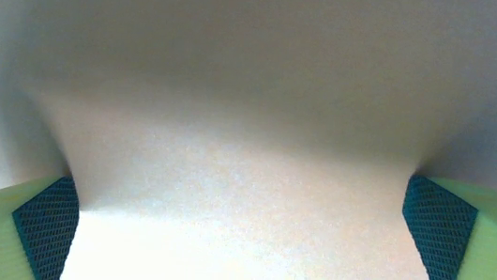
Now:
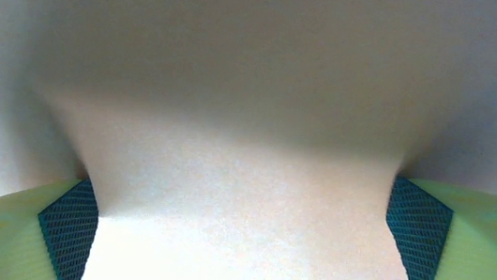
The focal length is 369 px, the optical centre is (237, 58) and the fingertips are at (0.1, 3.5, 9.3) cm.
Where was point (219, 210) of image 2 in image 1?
[217, 207]
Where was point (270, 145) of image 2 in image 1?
[272, 148]
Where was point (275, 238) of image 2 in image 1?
[280, 235]
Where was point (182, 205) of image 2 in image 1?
[174, 201]
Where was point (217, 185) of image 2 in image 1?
[214, 183]
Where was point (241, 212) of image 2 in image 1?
[241, 210]
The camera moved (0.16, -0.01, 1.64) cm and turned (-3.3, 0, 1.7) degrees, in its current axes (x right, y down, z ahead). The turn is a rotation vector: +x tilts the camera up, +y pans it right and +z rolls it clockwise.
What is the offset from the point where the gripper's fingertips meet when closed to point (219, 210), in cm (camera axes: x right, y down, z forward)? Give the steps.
In image 1: (217, 207)
Lens distortion: small
Corrected for the turn = (217, 207) rotated by (3.3, 0, -1.7) degrees = (221, 183)
Disparity in y = 183 - 210 = -27 px
Pixels from centre = 183 - 58 = 125 px
Depth = (focal length * move down - pixels from centre * move ahead) / disparity = (369 * (-0.01) - 125 * 1.64) / (-27) = (-3.69 - 205) / (-27) = -208.69 / (-27) = 7.7 cm
Right of the camera = (x - centre x) * depth / focal length = (219 - 237) * 7.7 / 369 = -0.4 cm
Down from the camera = (y - centre y) * depth / focal length = (210 - 58) * 7.7 / 369 = 3.2 cm
From the fingertips = (right, down, depth) - fingertips = (-0.4, 3.2, 7.7) - (0.1, 3.5, 9.3) = (-0.5, -0.3, -1.6) cm
Between the fingers? yes
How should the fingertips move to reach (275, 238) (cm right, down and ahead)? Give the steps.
In image 1: (280, 235)
Lens distortion: small
Corrected for the turn = (280, 235) rotated by (3.3, 0, -1.7) degrees = (284, 208)
Disparity in y = 208 - 238 = -30 px
Pixels from centre = 208 - 58 = 150 px
Depth = (focal length * move down - pixels from centre * move ahead) / disparity = (369 * (-0.01) - 150 * 1.64) / (-30) = (-3.69 - 246) / (-30) = -249.69 / (-30) = 8.3 cm
Right of the camera = (x - centre x) * depth / focal length = (275 - 237) * 8.3 / 369 = 0.9 cm
Down from the camera = (y - centre y) * depth / focal length = (238 - 58) * 8.3 / 369 = 4.0 cm
From the fingertips = (right, down, depth) - fingertips = (0.9, 4.0, 8.3) - (0.1, 3.5, 9.3) = (0.8, 0.5, -1.0) cm
Between the fingers? yes
